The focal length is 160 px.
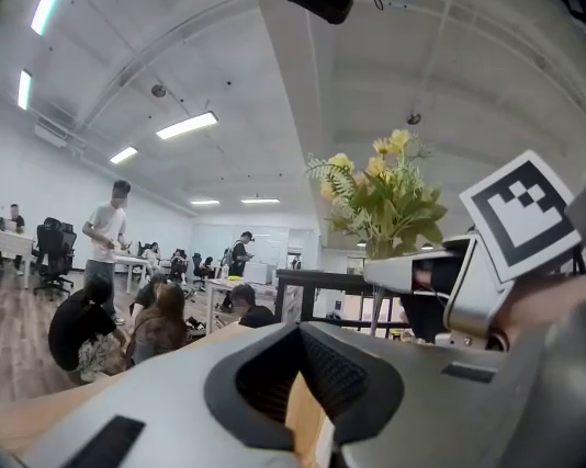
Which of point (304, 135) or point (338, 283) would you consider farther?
point (304, 135)

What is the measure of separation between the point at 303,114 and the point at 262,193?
14.303 feet

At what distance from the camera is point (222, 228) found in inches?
203.33

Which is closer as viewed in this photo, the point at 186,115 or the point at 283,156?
the point at 186,115

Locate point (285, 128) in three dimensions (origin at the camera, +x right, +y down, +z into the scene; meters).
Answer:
(-0.129, -1.985, 2.843)

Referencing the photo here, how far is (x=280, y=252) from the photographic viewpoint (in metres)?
4.946

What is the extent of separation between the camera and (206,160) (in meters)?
3.815

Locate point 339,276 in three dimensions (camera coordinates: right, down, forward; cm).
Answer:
(22.5, 20.5, 76.4)

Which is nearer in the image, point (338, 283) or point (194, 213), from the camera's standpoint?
point (338, 283)

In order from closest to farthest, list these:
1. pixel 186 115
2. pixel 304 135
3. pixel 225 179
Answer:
1. pixel 304 135
2. pixel 186 115
3. pixel 225 179

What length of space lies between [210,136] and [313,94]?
3021 millimetres

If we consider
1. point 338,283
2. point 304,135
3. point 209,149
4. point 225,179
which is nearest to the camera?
point 338,283

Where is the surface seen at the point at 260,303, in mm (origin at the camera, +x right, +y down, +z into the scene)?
(-354, 757, 1704)

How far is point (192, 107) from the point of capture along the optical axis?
2.264 m

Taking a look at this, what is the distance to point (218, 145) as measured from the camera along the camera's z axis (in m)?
3.282

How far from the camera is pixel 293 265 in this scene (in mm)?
5156

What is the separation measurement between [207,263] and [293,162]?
12.044ft

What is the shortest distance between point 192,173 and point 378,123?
15.912 ft

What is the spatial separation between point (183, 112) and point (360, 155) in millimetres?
3617

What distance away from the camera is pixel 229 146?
10.967 ft

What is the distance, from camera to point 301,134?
4.222ft

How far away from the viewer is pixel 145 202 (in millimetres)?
3994

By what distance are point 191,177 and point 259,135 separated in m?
2.909
